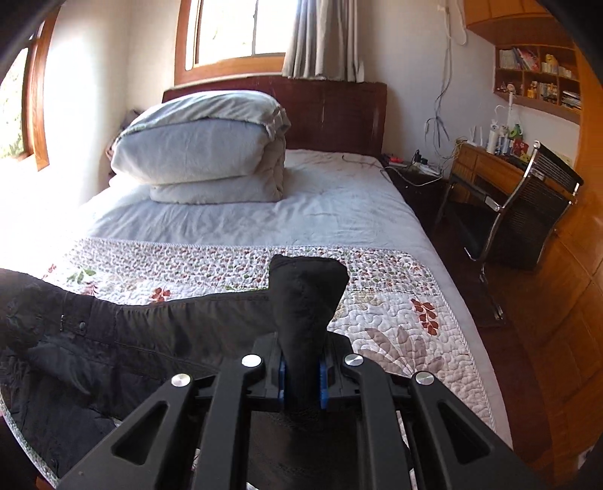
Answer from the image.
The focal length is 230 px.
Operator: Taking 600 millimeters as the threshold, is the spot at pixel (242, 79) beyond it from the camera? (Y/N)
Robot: Y
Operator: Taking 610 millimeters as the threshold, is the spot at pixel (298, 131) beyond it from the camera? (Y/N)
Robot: Y
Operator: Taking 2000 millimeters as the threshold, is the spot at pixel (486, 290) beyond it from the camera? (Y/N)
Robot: N
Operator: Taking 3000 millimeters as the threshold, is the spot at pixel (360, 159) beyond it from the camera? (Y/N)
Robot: N
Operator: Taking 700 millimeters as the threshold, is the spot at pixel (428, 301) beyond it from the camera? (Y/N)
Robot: N
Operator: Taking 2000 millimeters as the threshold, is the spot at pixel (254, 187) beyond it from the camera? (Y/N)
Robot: N
